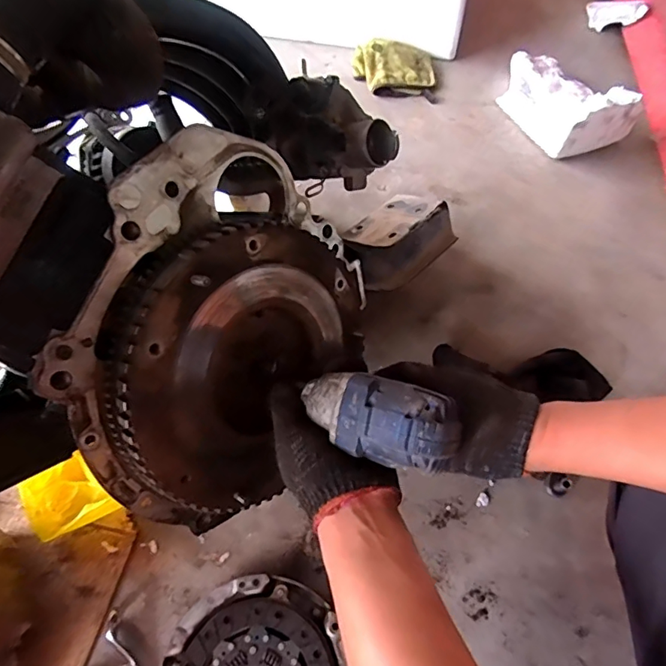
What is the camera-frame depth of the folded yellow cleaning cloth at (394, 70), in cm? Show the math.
Opposite edges: (351, 63), (436, 75)
True size across the view ≈ 20.7 cm
Size in the image = √((436 − 351)² + (75 − 63)²) = 86 px
Focal length ≈ 470 px
Depth = focal length × true size ÷ size in the image = 470 × 20.7 ÷ 86 = 113.1 cm
